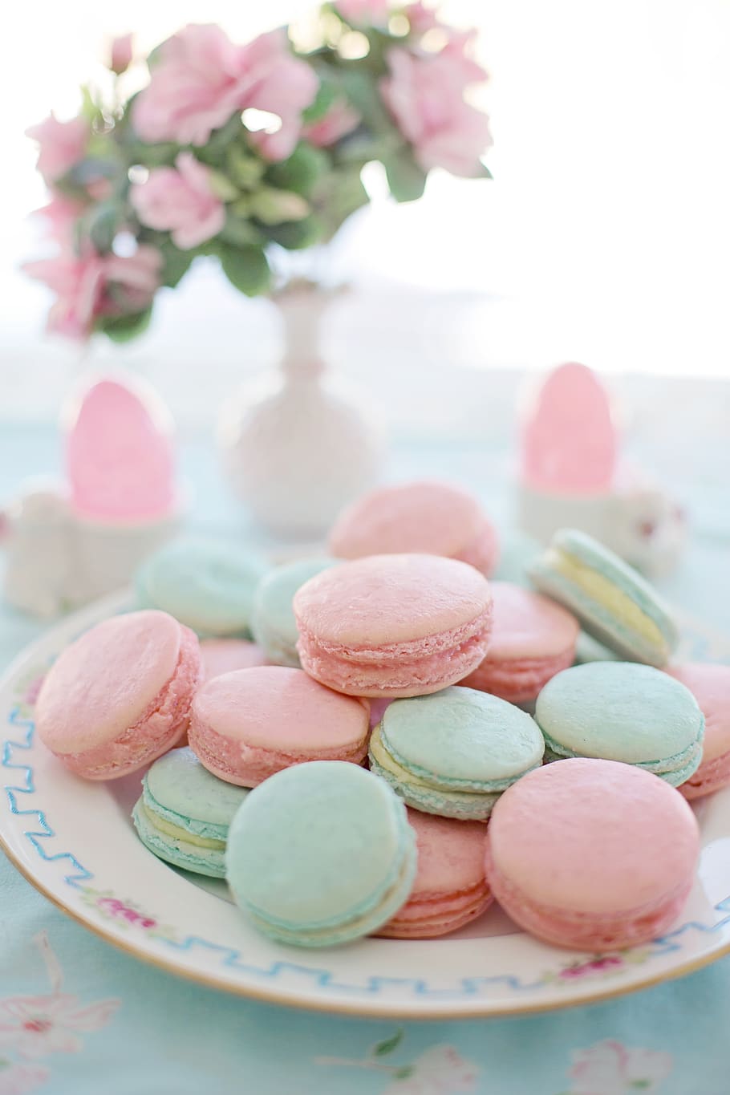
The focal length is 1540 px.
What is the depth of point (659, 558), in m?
0.59
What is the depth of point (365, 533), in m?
0.48
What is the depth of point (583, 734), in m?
0.41
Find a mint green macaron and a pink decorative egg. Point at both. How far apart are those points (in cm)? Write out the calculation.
Mint green macaron: pixel (320, 855), depth ≈ 36.7 cm
Pink decorative egg: pixel (119, 453), depth ≈ 56.1 cm
Gap across the image ≈ 13.3 cm
Depth gap = 56.1 - 36.7 = 19.4 cm
Distance = sqrt(gap across the image^2 + depth gap^2) = sqrt(13.3^2 + 19.4^2) = 23.5 cm
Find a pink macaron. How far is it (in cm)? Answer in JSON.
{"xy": [591, 854], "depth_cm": 36.9}
